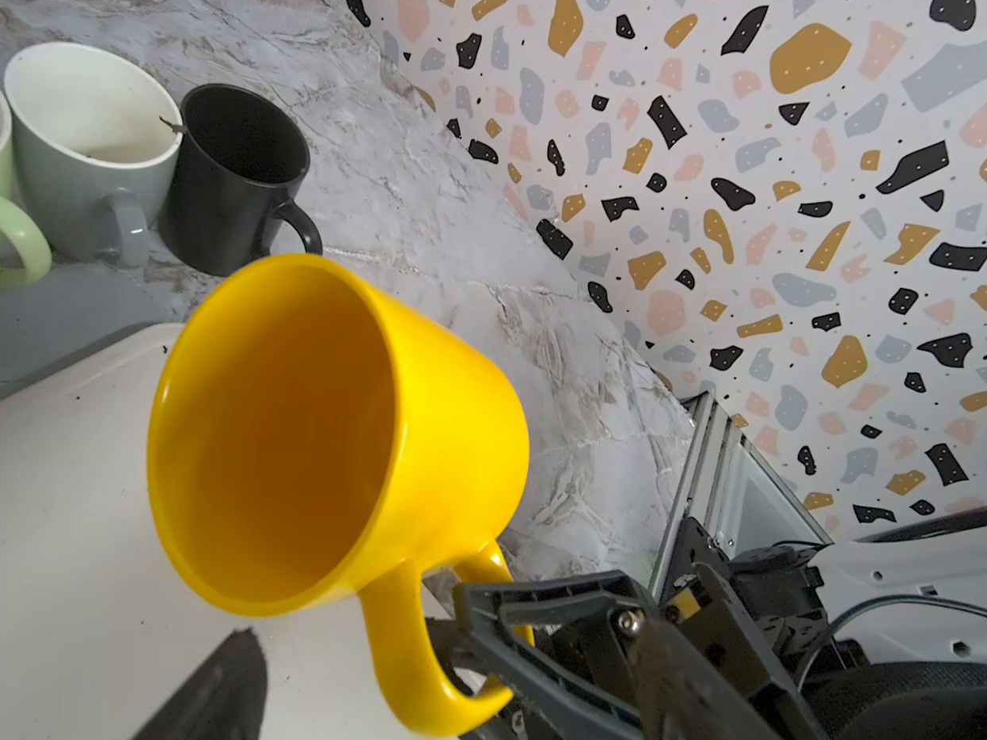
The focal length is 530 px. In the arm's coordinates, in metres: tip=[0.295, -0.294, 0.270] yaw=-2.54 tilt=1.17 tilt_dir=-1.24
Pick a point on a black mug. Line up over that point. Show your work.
Black mug: pixel (222, 126)
Spot straight below the gripper: (376, 685)
Offset right in the picture ≈ -0.076 m
Offset up in the picture ≈ 0.324 m
Picture right, in the arm's axes = (cos(yaw), sin(yaw)) = (cos(-2.54), sin(-2.54)) = (-0.824, -0.566)
Picture up, in the arm's axes = (-sin(yaw), cos(yaw)) = (0.566, -0.824)
Move = offset right × picture right + offset up × picture up = -0.076 × (-0.824, -0.566) + 0.324 × (0.566, -0.824) = (0.246, -0.224) m
Goal = tip + move = (0.295, -0.294) + (0.246, -0.224) = (0.541, -0.518) m
Length of the move = √(0.246² + (-0.224)²) = 0.333 m
Already lined up (within 0.02 m)? 0.333 ≥ 0.02, so no
